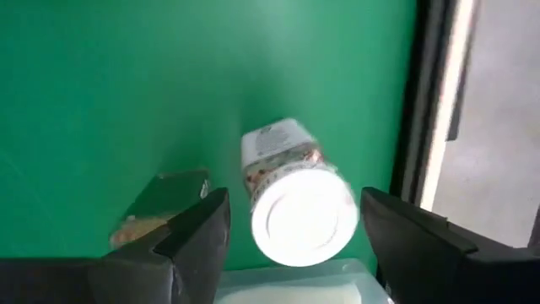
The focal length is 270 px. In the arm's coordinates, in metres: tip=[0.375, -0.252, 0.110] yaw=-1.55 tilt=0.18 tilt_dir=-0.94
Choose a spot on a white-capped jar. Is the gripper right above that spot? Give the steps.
White-capped jar: pixel (299, 203)
Spot straight below the gripper: (301, 200)
Error right in the image ~ -0.001 m
Error up in the image ~ 0.000 m
Image right, in the arm's axes = (cos(yaw), sin(yaw)) = (cos(-1.55), sin(-1.55)) = (0.021, -1.000)
Image up, in the arm's axes = (-sin(yaw), cos(yaw)) = (1.000, 0.021)
Move = error right * image right + error up * image up = -0.001 * (0.021, -1.000) + 0.000 * (1.000, 0.021) = (0.000, 0.001) m
Goal = tip + move = (0.375, -0.252) + (0.000, 0.001) = (0.375, -0.251) m
Length of the move = sqrt(0.000**2 + 0.001**2) = 0.001 m
Lined up (within 0.02 m)? 0.001 < 0.02, so yes
